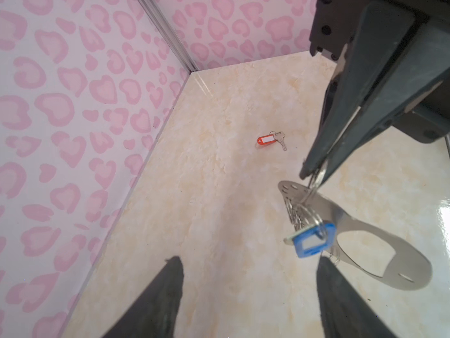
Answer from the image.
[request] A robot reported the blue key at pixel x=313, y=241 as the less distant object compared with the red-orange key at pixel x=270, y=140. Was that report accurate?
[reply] yes
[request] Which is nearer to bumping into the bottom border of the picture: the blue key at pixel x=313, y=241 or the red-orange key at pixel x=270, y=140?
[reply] the blue key
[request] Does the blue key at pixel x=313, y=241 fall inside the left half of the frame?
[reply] no
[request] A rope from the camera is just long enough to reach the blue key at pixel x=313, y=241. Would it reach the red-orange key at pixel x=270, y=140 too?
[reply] no
